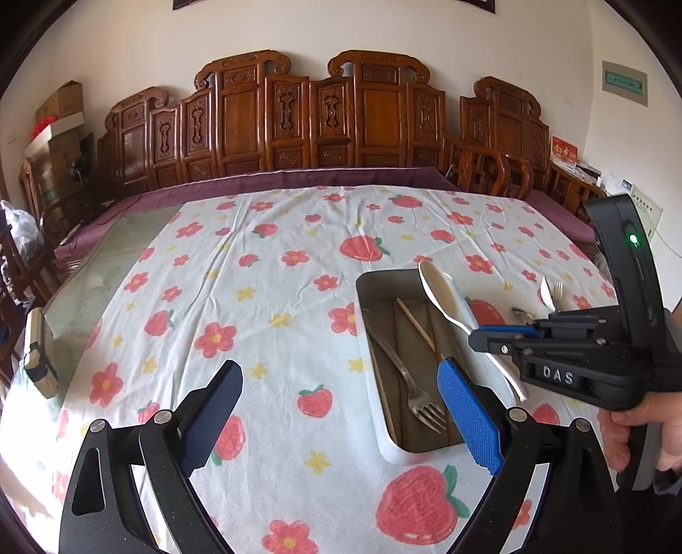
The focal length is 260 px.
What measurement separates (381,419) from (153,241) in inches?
23.01

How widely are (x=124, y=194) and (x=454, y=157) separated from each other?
1.872 metres

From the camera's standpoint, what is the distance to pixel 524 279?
38.9 centimetres

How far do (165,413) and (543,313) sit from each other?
0.466 metres

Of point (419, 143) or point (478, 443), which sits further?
point (419, 143)

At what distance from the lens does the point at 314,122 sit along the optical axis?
1081mm

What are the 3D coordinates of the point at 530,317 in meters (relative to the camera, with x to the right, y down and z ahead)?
(0.288, 0.041, 0.321)

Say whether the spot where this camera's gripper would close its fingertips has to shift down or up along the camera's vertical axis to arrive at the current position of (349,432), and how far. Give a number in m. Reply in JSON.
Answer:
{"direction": "down", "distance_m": 0.097}

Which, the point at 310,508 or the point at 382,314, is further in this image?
the point at 382,314

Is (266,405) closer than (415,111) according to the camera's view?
Yes

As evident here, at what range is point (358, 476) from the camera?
18.6cm

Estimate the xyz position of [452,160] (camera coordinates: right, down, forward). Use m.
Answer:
(0.543, -0.629, 1.082)

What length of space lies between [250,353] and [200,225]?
0.387 m

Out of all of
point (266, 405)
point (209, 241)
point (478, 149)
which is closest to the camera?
point (266, 405)

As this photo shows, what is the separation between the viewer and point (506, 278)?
0.390 meters

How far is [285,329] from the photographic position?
1.014 ft

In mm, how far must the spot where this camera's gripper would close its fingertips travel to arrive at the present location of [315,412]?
134

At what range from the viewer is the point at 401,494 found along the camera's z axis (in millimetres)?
171

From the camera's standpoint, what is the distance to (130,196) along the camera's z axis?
1.109 m

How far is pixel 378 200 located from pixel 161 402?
0.581m

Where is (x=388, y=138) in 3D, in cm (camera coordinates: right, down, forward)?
(24.1, -75.8, 113.8)

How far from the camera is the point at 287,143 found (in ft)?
3.675

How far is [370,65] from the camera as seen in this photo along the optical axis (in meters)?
0.936

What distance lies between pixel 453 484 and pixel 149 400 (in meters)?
0.327

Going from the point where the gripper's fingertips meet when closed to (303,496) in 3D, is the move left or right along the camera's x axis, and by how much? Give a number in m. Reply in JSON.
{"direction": "left", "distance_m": 0.031}

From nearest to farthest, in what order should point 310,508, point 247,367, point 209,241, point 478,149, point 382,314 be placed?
1. point 310,508
2. point 247,367
3. point 382,314
4. point 209,241
5. point 478,149

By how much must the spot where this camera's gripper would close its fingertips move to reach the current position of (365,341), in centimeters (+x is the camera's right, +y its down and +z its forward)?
(2.3, 1.1, 10.3)
